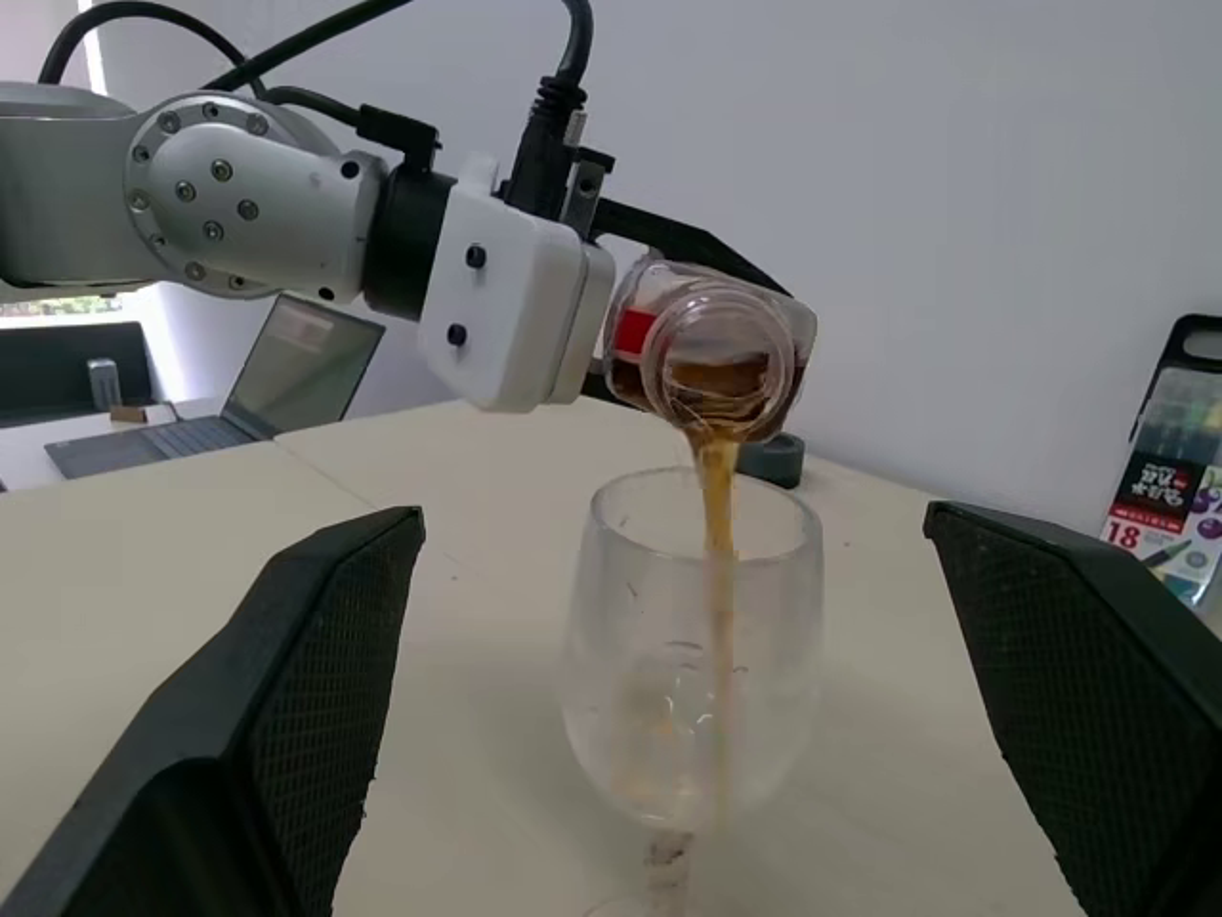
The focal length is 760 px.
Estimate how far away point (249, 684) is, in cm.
6.0
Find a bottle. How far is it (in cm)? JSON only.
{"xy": [697, 325], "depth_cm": 17.3}
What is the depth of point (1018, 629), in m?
0.08
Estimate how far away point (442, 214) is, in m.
0.22
